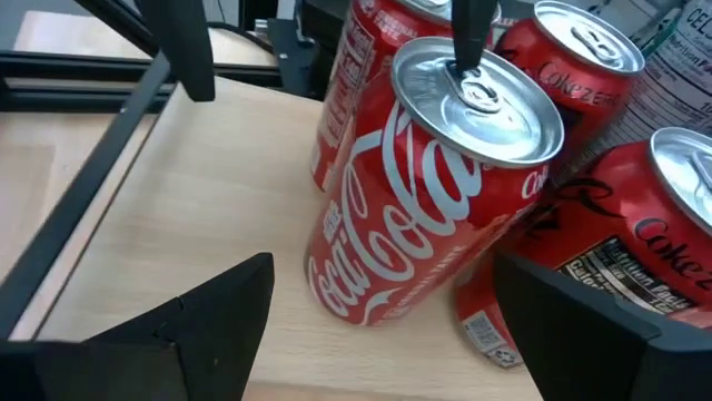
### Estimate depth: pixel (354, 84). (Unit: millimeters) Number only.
158

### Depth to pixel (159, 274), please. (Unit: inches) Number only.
6.7

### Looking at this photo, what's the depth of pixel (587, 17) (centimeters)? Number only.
17.2

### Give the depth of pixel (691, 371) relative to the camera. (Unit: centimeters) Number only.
5.1

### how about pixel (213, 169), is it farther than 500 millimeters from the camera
no

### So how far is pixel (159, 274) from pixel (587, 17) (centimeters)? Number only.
23.9

